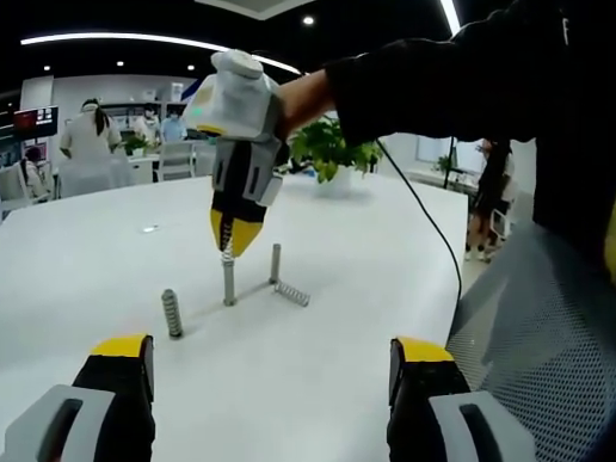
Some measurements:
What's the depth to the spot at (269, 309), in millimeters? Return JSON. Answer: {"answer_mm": 300}
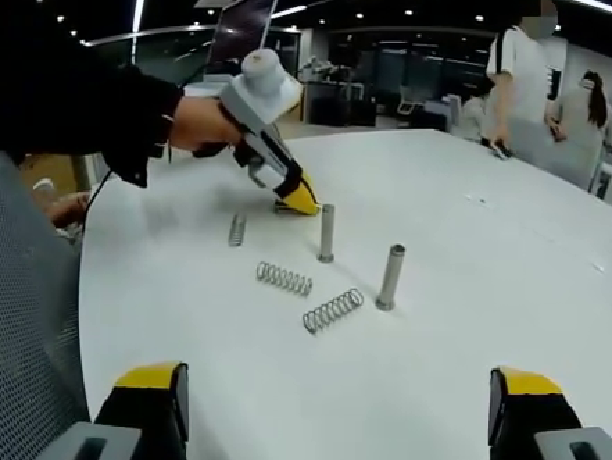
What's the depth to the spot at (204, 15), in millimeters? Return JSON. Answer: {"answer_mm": 4290}
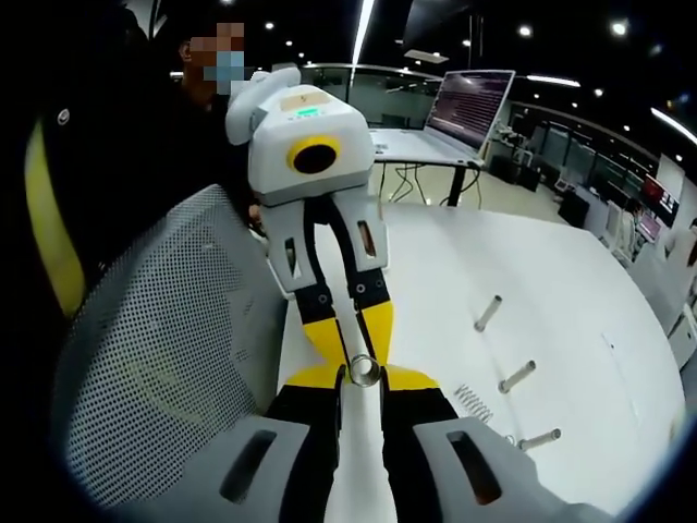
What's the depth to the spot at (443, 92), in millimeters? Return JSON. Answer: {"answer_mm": 532}
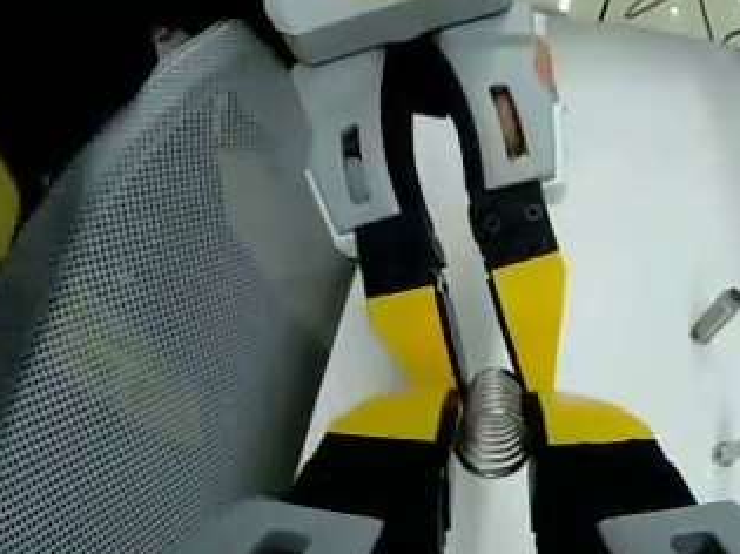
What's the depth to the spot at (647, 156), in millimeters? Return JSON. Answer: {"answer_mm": 356}
